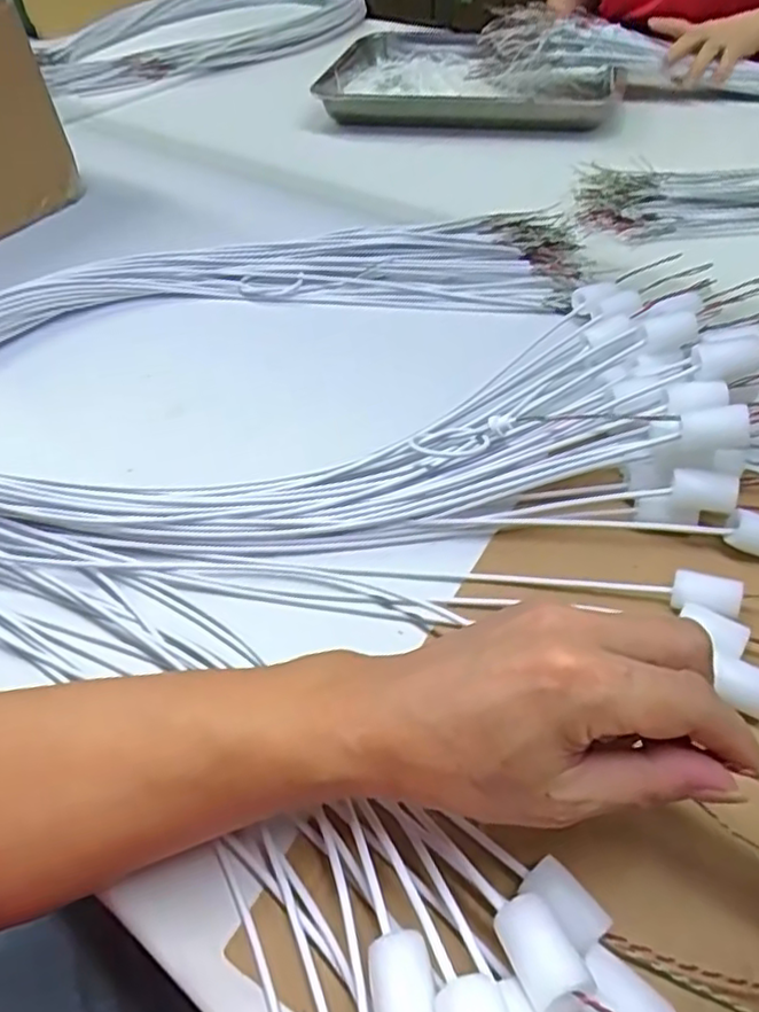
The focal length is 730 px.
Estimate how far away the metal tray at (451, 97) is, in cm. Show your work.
Opposite edges: (312, 83), (619, 93)
Actual span ≈ 42.4 cm
Span in the image = √((619 - 312)² + (93 - 83)²) = 307 px
Depth = focal length · actual span / span in the image = 730 · 42.4 / 307 = 100.8 cm
